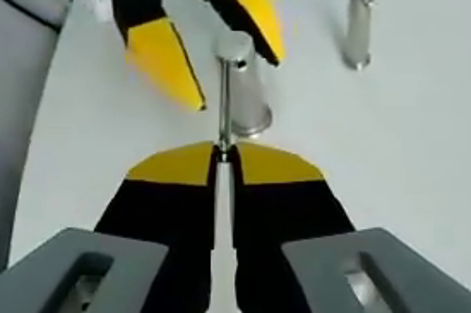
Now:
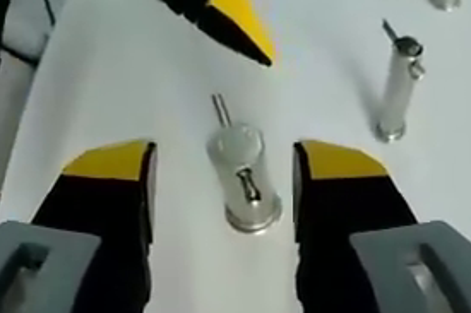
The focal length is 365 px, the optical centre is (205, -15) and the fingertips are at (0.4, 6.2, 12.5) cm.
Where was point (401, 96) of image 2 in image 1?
[359, 26]
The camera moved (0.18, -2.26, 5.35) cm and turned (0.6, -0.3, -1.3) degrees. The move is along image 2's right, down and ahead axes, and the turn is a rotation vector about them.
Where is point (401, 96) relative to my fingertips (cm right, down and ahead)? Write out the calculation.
Match in image 1: (359, 26)
Lens distortion: too large to triangulate
Depth ≈ 14.3 cm
Right of the camera ≈ 8.9 cm
Down from the camera ≈ 5.0 cm
Offset = (right, down, depth) − fingertips = (8.9, 5.0, 14.3) − (0.4, 6.2, 12.5) = (8.5, -1.2, 1.8) cm
Between the fingers? no
